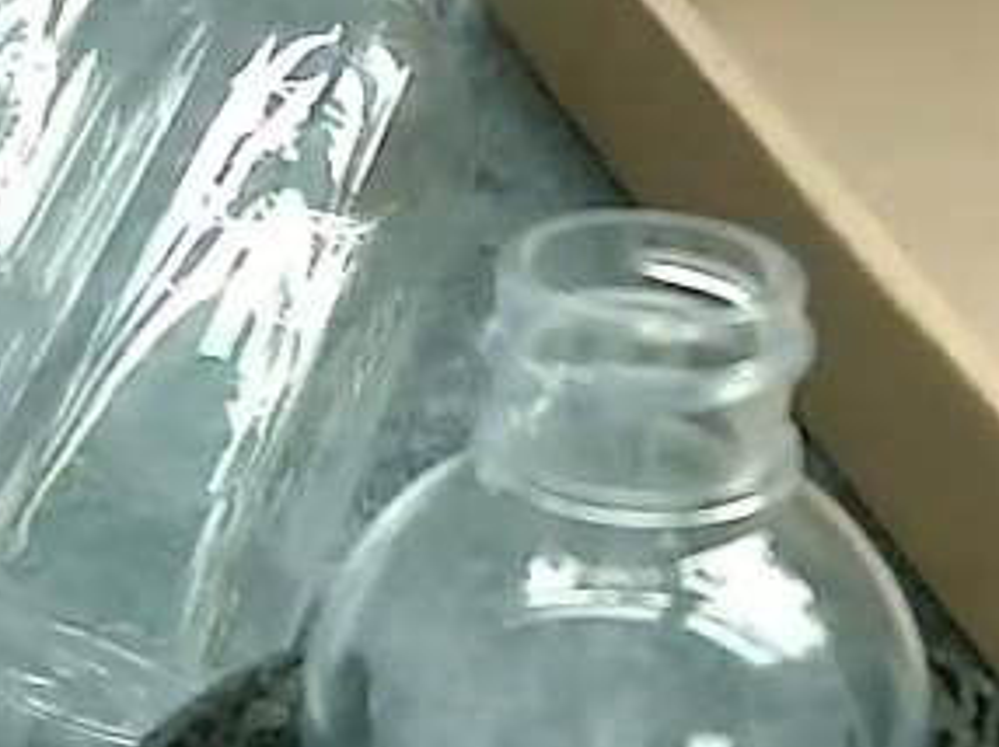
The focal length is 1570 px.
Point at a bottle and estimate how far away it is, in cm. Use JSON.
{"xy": [127, 539], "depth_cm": 19.8}
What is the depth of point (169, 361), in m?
0.210
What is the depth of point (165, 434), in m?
0.205
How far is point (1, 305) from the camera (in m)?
0.213
